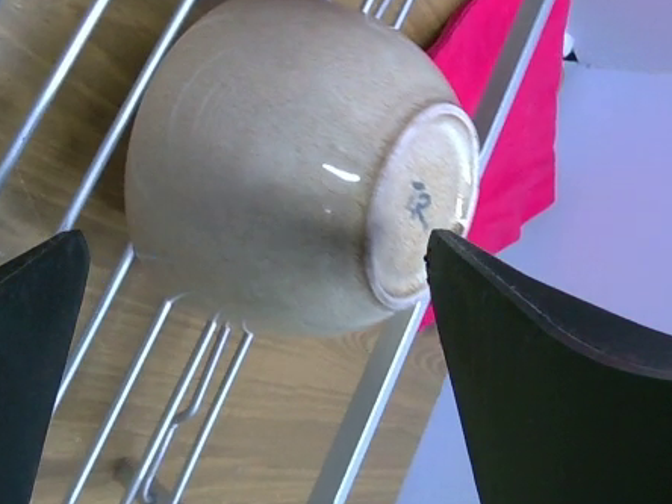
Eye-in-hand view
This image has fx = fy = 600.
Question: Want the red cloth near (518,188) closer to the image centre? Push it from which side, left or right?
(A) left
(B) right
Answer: B

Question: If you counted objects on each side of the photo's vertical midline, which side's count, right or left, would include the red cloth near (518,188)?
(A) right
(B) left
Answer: A

